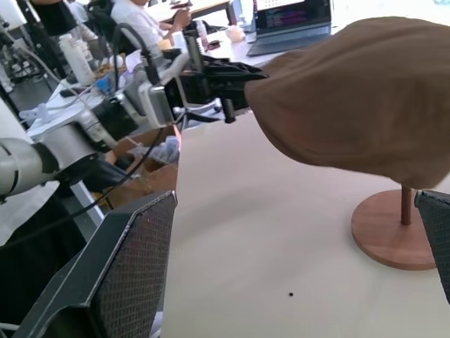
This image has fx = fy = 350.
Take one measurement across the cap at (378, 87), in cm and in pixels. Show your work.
Physical span ≈ 13.4 cm
Edges: (359, 171), (394, 18)
Span in the image = sqrt((394 - 359)^2 + (171 - 18)^2) = 157 px
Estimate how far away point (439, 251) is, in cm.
9.2
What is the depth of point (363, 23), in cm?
29.8
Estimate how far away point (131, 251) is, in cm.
7.0
